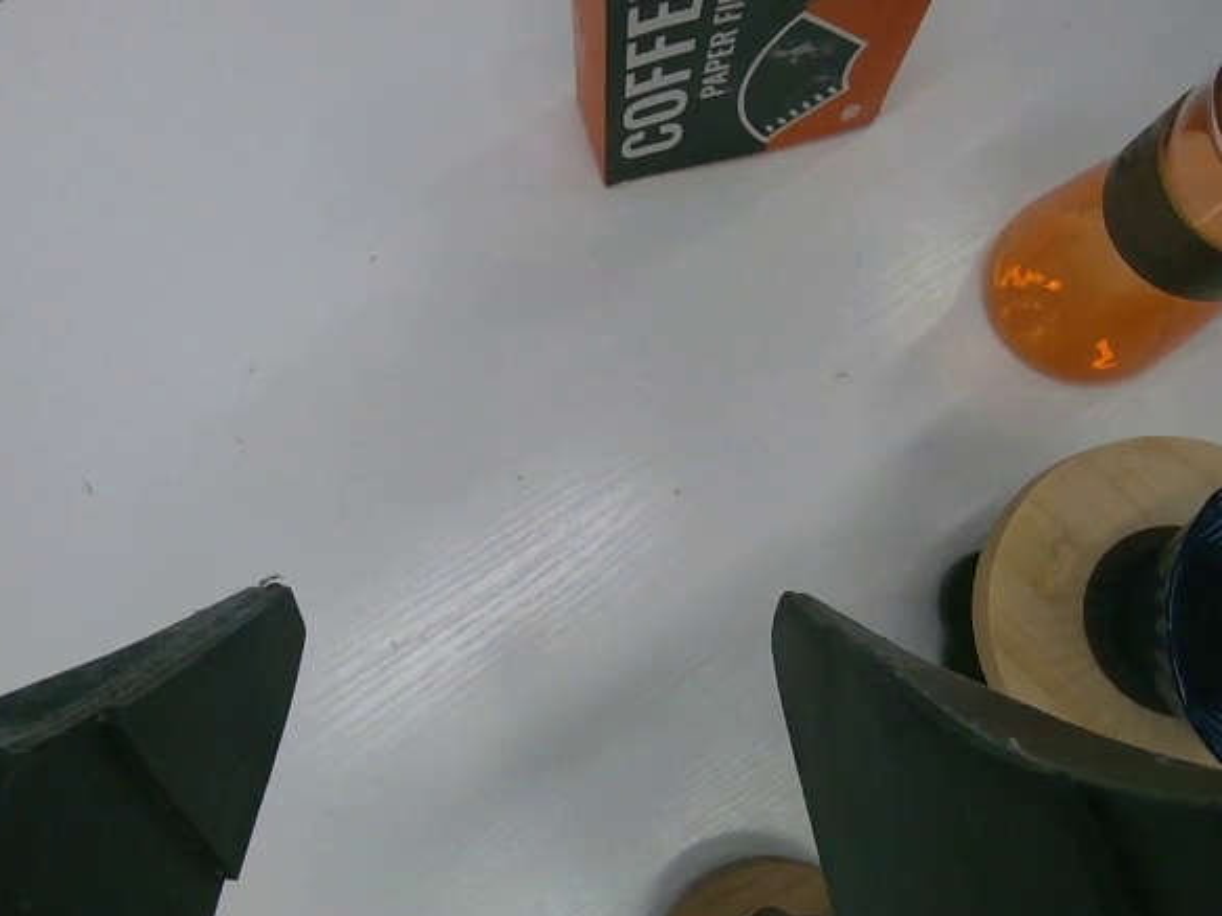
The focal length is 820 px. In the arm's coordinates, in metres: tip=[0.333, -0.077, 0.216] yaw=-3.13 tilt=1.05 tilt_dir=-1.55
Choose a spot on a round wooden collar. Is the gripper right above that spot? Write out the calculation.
Round wooden collar: pixel (1126, 487)
Where the gripper would land: (568, 624)
Gap right in the picture: about 0.183 m
Gap up in the picture: about 0.042 m
Picture right, in the arm's axes = (cos(yaw), sin(yaw)) = (cos(-3.13), sin(-3.13)) = (-1.000, -0.012)
Picture up, in the arm's axes = (-sin(yaw), cos(yaw)) = (0.012, -1.000)
Move = gap right * picture right + gap up * picture up = 0.183 * (-1.000, -0.012) + 0.042 * (0.012, -1.000) = (-0.182, -0.044) m
New position = tip + move = (0.333, -0.077) + (-0.182, -0.044) = (0.151, -0.121) m
Length of the move = sqrt((-0.182)^2 + (-0.044)^2) = 0.187 m
Lined up (within 0.02 m)? 0.187 >= 0.02, so no
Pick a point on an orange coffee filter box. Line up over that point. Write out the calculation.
Orange coffee filter box: pixel (688, 82)
Where the gripper would land: (568, 624)
Gap right in the picture: about 0.049 m
Gap up in the picture: about 0.211 m
Picture right, in the arm's axes = (cos(yaw), sin(yaw)) = (cos(-3.13), sin(-3.13)) = (-1.000, -0.012)
Picture up, in the arm's axes = (-sin(yaw), cos(yaw)) = (0.012, -1.000)
Move = gap right * picture right + gap up * picture up = 0.049 * (-1.000, -0.012) + 0.211 * (0.012, -1.000) = (-0.046, -0.212) m
New position = tip + move = (0.333, -0.077) + (-0.046, -0.212) = (0.287, -0.289) m
Length of the move = sqrt((-0.046)^2 + (-0.212)^2) = 0.217 m
Lined up before the move (within 0.02 m)? 0.217 >= 0.02, so no
